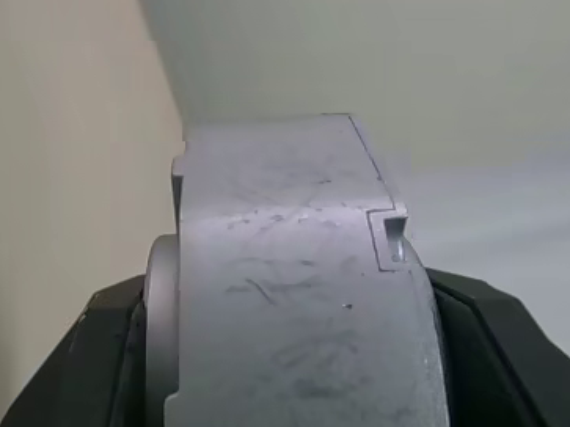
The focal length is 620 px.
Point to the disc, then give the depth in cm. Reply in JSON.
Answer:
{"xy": [291, 341], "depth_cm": 6.9}

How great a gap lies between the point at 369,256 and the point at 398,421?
0.064 ft

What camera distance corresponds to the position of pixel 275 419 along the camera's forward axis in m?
0.065

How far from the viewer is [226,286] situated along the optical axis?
7.2 cm

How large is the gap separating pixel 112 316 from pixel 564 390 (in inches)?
2.08

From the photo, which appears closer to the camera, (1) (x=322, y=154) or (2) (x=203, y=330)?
(2) (x=203, y=330)

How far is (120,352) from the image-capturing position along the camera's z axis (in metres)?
0.073

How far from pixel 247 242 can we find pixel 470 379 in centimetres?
3.0

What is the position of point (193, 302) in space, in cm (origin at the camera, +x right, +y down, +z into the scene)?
(-1.0, 1.0, 7.0)

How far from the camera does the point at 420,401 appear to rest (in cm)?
6.7

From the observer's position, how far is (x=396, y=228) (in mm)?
80

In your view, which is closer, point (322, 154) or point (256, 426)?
point (256, 426)

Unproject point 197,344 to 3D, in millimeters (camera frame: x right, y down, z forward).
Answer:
(-10, 15, 68)

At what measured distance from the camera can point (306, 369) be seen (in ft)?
0.221

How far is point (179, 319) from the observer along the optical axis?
0.227 feet

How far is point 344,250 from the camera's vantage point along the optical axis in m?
0.076

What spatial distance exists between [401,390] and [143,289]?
3.7cm
